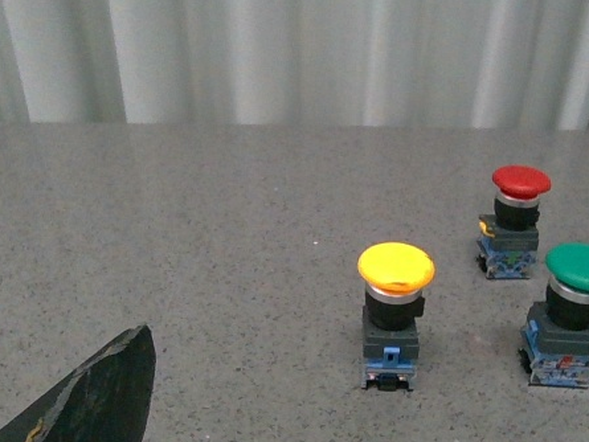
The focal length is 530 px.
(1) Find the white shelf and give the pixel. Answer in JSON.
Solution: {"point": null}
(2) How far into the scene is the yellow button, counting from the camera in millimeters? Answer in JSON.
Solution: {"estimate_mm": 267}
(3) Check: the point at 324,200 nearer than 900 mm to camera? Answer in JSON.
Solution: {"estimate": true}
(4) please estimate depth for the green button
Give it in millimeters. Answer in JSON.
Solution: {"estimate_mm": 267}
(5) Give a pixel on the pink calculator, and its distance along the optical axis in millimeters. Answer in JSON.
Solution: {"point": null, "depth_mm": null}
